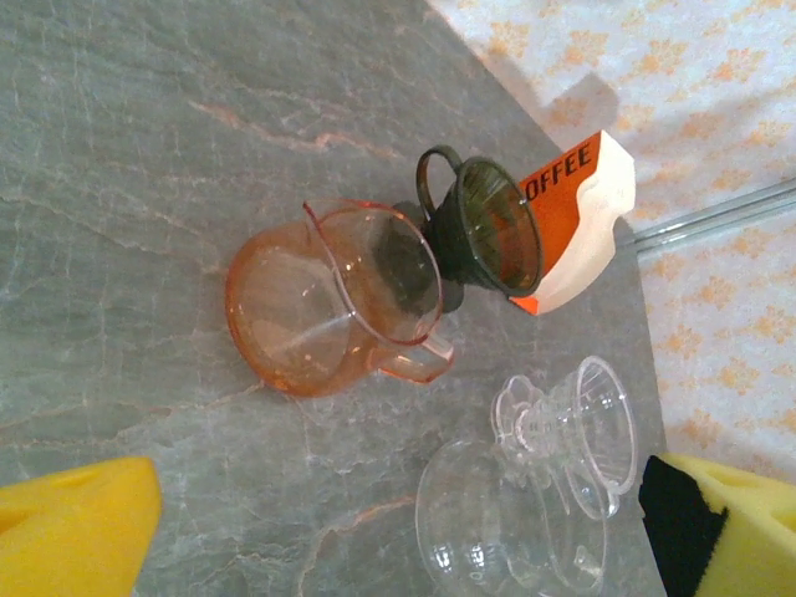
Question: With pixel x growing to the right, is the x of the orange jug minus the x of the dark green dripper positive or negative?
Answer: negative

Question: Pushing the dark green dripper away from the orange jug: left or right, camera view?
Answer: right

